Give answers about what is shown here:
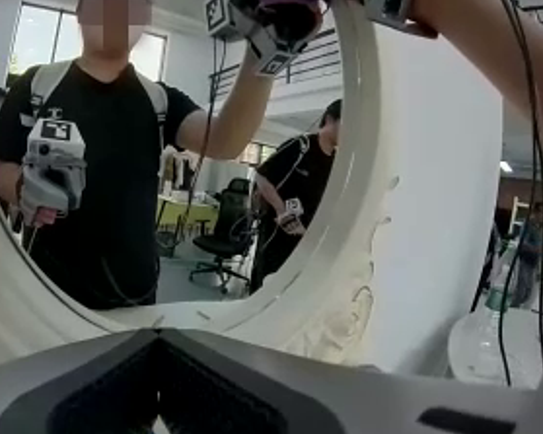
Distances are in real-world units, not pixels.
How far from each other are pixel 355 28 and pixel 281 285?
1.199ft

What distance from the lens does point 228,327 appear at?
0.339 meters

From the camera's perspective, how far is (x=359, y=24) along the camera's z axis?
15.19 inches

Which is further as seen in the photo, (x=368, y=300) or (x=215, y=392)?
(x=368, y=300)

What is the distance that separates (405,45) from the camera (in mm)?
452

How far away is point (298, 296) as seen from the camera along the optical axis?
37.5 cm

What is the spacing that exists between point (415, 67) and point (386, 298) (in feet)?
1.273

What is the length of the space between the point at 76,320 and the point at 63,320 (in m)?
0.018

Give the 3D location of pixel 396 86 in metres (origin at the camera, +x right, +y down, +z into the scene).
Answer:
(0.193, -0.184, 0.431)

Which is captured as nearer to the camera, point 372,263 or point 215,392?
point 215,392

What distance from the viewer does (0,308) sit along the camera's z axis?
138 millimetres

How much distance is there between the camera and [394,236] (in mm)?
497

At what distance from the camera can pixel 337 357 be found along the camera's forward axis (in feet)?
1.472

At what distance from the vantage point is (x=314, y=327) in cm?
41.1

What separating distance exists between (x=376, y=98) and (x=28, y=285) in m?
0.455

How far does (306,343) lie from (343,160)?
0.254 metres

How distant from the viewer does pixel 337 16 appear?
0.396 metres

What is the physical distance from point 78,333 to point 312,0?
48.3 cm

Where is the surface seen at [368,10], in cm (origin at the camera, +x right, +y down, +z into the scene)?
(11.9, -21.2, 28.9)

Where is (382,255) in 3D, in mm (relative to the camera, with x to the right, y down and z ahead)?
(173, 60, 481)
